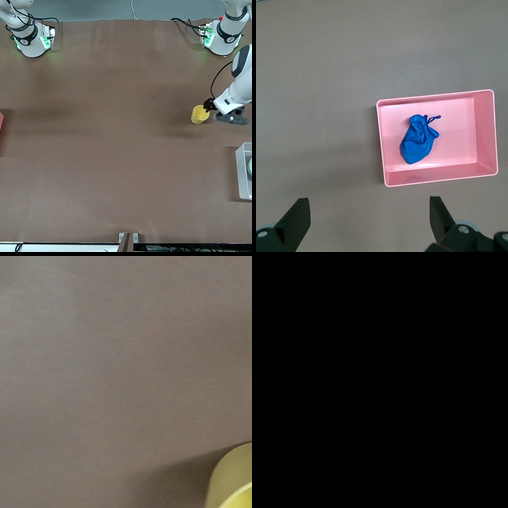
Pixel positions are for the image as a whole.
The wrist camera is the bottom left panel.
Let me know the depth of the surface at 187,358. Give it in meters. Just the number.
0.251
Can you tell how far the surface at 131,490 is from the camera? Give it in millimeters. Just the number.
267
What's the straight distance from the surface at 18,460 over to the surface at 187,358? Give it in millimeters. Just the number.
113
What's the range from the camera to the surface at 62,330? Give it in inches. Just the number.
10.1
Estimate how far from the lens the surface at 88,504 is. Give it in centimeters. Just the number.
27.1
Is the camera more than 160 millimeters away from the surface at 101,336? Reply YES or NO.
YES
